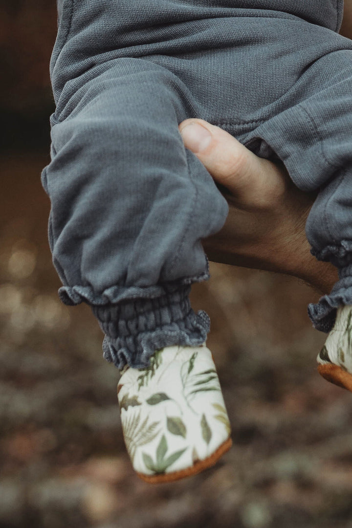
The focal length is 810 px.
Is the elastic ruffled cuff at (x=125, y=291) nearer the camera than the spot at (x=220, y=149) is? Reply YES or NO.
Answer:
YES
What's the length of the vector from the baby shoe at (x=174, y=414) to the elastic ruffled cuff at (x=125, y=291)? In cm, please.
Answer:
8
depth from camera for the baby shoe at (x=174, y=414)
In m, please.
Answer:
0.47
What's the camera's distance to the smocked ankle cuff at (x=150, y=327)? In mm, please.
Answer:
482
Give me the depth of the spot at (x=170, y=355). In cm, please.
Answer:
48
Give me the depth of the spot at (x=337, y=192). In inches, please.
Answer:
20
